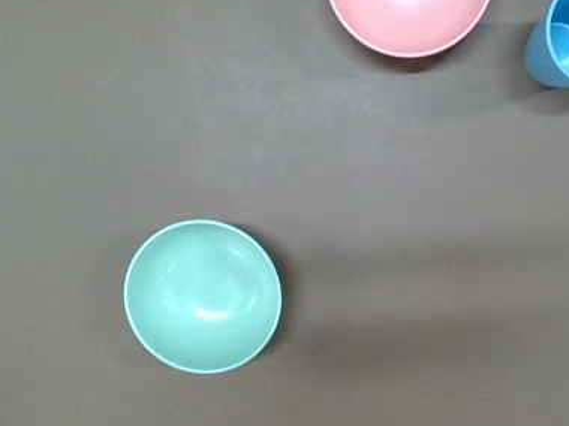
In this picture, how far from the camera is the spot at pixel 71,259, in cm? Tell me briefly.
Somewhere near 57.3 cm.
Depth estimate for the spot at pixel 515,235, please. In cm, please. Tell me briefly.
51.6 cm, roughly.
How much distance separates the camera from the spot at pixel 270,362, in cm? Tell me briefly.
55.8 cm from the camera.
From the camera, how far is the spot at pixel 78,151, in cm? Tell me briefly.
Estimated at 56.2 cm.
